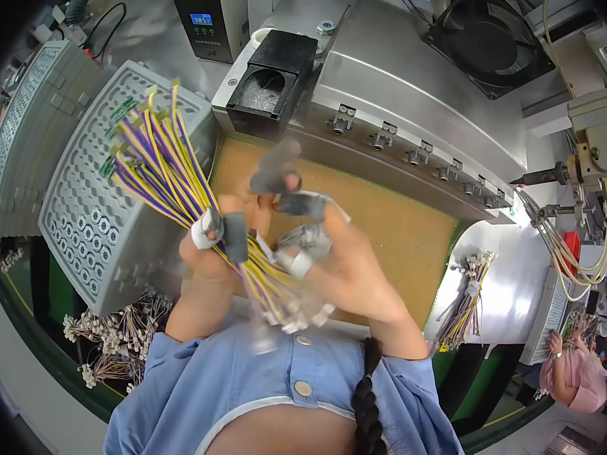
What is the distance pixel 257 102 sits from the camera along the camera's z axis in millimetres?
240

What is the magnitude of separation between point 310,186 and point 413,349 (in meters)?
0.292

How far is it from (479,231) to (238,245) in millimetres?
597

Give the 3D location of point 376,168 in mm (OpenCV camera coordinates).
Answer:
(116, -95, 350)

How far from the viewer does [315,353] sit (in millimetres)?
231

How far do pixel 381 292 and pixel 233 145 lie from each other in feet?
0.995

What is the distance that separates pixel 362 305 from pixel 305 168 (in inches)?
9.49

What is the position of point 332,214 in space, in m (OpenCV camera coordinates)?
(0.023, -0.010, 0.185)

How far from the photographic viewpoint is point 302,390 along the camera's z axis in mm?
186

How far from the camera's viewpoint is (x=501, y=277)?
0.486 meters

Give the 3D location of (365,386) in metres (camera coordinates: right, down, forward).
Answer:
(0.062, 0.166, 0.195)

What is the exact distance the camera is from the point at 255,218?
20.8cm

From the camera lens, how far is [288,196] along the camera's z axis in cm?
18.6

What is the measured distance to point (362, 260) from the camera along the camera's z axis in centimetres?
18.2

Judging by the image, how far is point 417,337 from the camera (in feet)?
0.870

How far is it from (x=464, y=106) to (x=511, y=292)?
60.2 centimetres

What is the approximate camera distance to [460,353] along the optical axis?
28.49 inches
